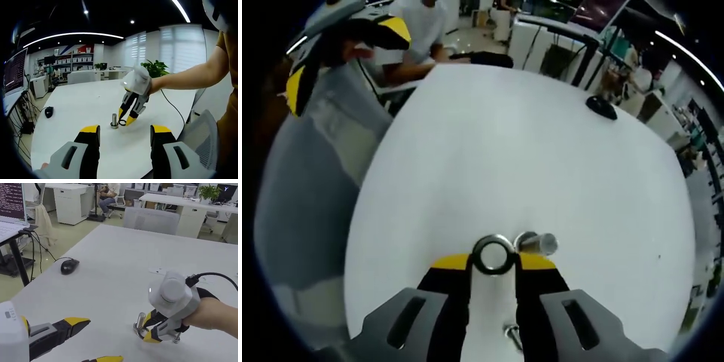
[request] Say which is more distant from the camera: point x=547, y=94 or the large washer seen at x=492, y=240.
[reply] point x=547, y=94
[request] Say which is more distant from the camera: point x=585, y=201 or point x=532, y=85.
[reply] point x=532, y=85
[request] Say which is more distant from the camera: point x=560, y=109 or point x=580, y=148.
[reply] point x=560, y=109
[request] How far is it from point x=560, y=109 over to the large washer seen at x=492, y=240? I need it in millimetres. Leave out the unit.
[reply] 308
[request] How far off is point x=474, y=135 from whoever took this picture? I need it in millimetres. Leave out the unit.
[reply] 236
